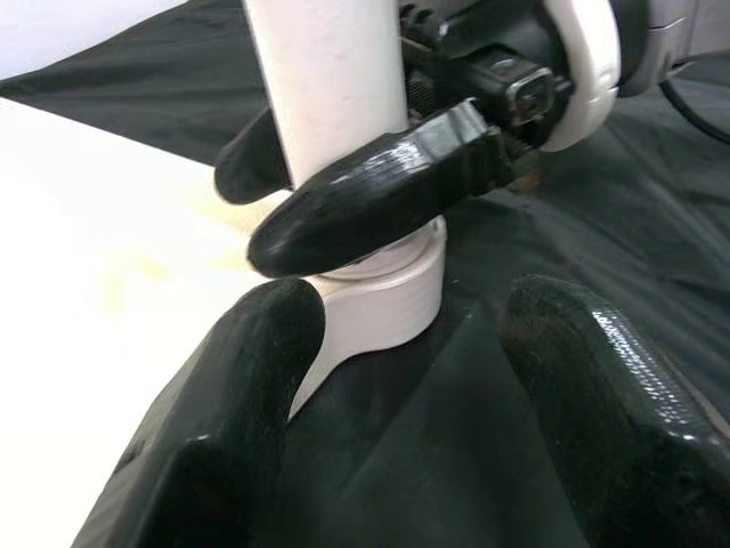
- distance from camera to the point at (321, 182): 9.8 centimetres
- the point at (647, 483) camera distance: 6.0 centimetres
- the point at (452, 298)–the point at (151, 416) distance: 11.6 centimetres
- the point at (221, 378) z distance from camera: 6.1 centimetres
